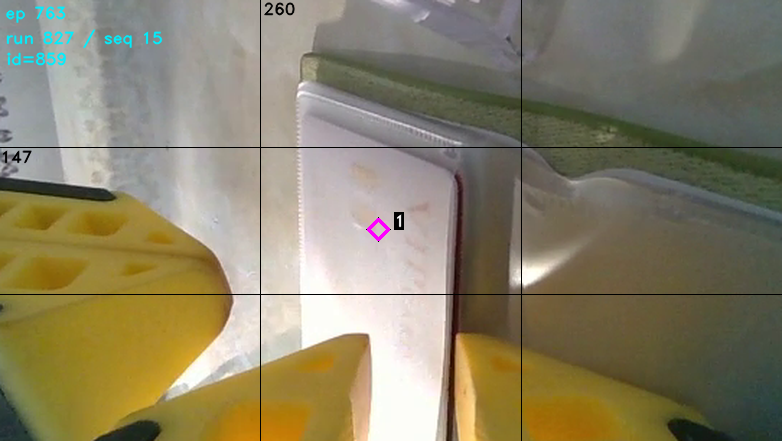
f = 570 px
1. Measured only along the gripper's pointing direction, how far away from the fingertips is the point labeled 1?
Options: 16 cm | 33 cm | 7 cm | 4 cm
4 cm
